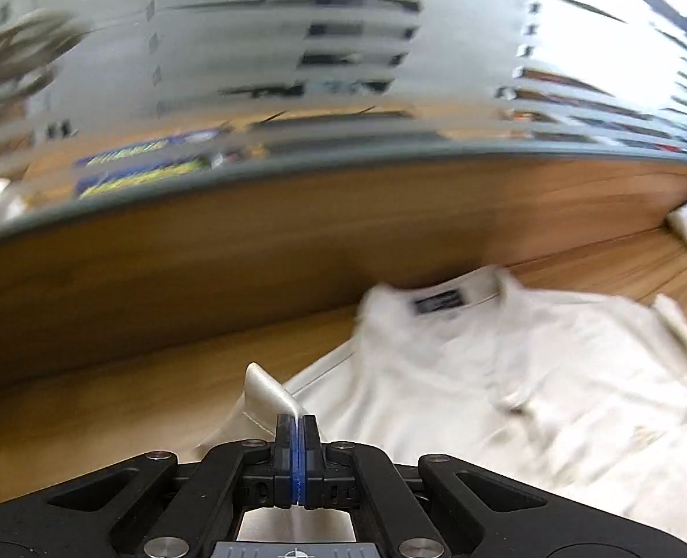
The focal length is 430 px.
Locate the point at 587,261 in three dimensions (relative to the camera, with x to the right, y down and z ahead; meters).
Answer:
(0.283, -0.024, 0.442)

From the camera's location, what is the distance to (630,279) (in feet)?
1.42

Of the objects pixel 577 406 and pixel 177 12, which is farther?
pixel 577 406

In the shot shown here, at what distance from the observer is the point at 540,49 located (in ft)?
0.96

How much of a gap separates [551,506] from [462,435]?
196 millimetres

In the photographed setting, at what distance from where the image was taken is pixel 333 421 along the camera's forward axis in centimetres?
25.5

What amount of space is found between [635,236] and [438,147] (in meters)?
0.44

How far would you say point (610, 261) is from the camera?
1.483 feet

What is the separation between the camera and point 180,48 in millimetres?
189

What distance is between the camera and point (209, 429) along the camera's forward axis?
24.4 centimetres

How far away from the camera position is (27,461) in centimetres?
20.1

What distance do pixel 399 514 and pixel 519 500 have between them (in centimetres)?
2.5

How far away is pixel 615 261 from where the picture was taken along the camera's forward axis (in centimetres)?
45.4

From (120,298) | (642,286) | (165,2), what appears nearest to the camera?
(165,2)

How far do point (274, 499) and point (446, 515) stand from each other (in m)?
0.04

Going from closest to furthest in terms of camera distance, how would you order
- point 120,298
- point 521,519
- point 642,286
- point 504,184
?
1. point 521,519
2. point 120,298
3. point 504,184
4. point 642,286

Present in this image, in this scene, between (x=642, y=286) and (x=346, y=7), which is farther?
(x=642, y=286)

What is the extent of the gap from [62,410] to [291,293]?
0.604 feet

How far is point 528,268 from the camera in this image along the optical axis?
41.0 centimetres

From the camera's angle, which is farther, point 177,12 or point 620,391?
point 620,391

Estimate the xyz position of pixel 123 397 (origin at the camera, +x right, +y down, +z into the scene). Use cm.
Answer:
(-14.5, 7.8, 25.1)

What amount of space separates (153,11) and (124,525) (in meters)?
0.22

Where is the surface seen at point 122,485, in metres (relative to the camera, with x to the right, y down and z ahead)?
(-0.044, 0.042, 0.072)
